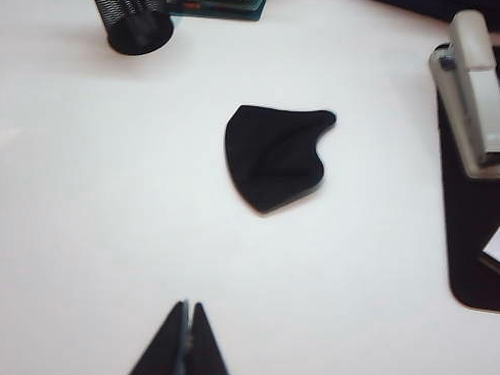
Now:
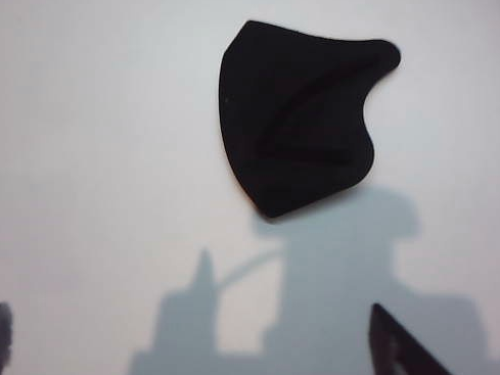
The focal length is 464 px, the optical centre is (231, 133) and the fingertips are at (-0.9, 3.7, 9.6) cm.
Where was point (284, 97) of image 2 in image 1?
[266, 143]
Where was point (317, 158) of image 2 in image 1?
[289, 174]
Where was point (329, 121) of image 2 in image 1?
[294, 153]
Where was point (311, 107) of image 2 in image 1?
[283, 147]
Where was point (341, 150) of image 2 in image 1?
[302, 169]
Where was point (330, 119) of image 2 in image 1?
[295, 152]
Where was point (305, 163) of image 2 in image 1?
[281, 177]
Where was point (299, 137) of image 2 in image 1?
[276, 163]
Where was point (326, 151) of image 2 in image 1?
[294, 169]
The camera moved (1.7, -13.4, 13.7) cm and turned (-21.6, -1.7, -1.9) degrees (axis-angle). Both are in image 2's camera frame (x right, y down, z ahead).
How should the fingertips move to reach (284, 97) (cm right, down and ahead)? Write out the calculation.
Same point in image 1: (266, 143)
Lens distortion: small
Without the rotation = (266, 143) rotated by (21.6, 1.7, 1.9) degrees = (286, -38)
Parallax in y = -38 - 97 = -135 px
Pixels from centre = -38 - 133 = -171 px
Depth = (focal length × move down - pixels from centre × move ahead) / parallax = (464 × (-13.4) - (-171) × 13.7) / (-135) = (-6217.6 - (-2342.7)) / (-135) = -3874.9 / (-135) = 28.7 cm
Right of the camera = (x - centre x) × depth / focal length = (284 - 231) × 28.7 / 464 = 3.3 cm
Down from the camera = (y - centre y) × depth / focal length = (97 - 133) × 28.7 / 464 = -2.2 cm
From the fingertips = (right, down, depth) - fingertips = (3.3, -2.2, 28.7) - (-0.9, 3.7, 9.6) = (4.2, -5.9, 19.1) cm
Would the fingertips close on that exact spot? no
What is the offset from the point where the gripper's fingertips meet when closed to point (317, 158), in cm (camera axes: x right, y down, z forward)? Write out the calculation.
Same point in image 1: (289, 174)
Lens distortion: small
Without the rotation = (289, 174) rotated by (21.6, 1.7, 1.9) degrees = (307, -3)
Parallax in y = -3 - 158 = -161 px
Pixels from centre = -3 - 133 = -136 px
Depth = (focal length × move down - pixels from centre × move ahead) / parallax = (464 × (-13.4) - (-136) × 13.7) / (-161) = (-6217.6 - (-1863.2)) / (-161) = -4354.4 / (-161) = 27.0 cm
Right of the camera = (x - centre x) × depth / focal length = (317 - 231) × 27.0 / 464 = 5.0 cm
Down from the camera = (y - centre y) × depth / focal length = (158 - 133) × 27.0 / 464 = 1.5 cm
From the fingertips = (right, down, depth) - fingertips = (5.0, 1.5, 27.0) - (-0.9, 3.7, 9.6) = (5.9, -2.2, 17.4) cm
Would the fingertips close on that exact spot? no
